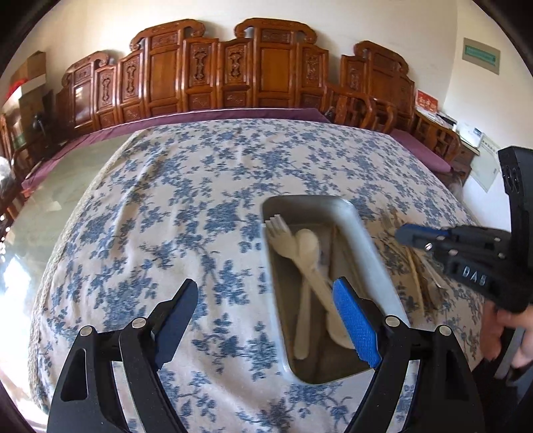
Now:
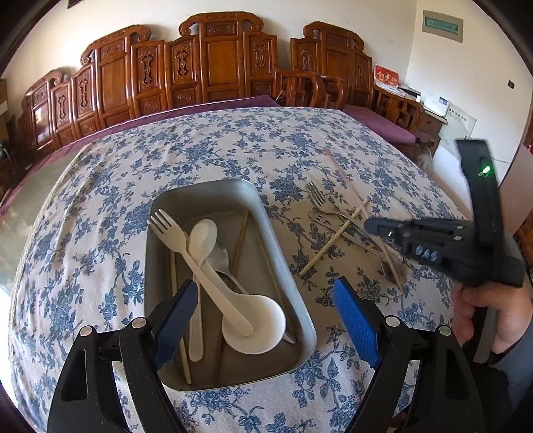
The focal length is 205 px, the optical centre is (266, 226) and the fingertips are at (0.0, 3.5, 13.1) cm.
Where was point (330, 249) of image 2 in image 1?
[399, 267]
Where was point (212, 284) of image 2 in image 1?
[323, 289]
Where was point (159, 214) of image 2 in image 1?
[275, 220]
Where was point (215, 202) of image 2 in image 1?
[311, 214]
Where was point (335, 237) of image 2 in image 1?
[402, 257]
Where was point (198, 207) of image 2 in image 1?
[294, 216]
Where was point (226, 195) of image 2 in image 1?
[322, 209]
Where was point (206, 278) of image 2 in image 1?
[318, 284]
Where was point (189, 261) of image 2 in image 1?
[301, 267]
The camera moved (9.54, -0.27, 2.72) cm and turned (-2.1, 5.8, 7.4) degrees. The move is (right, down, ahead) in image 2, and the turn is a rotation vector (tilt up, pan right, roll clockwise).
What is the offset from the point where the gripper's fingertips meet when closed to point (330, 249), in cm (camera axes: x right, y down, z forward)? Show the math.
Match in image 1: (399, 267)
Lens distortion: too large to triangulate
Depth ≈ 24.6 cm
Right of the camera ≈ 8.0 cm
Down from the camera ≈ 2.8 cm
Offset = (right, down, depth) − fingertips = (8.0, 2.8, 24.6) − (0.0, 3.5, 13.1) = (8.0, -0.7, 11.5) cm
Between the fingers? no
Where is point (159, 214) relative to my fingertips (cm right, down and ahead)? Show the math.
Match in image 1: (275, 220)
Lens distortion: too large to triangulate
Depth ≈ 19.0 cm
Right of the camera ≈ -11.0 cm
Down from the camera ≈ -1.2 cm
Offset = (right, down, depth) − fingertips = (-11.0, -1.2, 19.0) − (0.0, 3.5, 13.1) = (-11.0, -4.7, 5.9) cm
Between the fingers? no
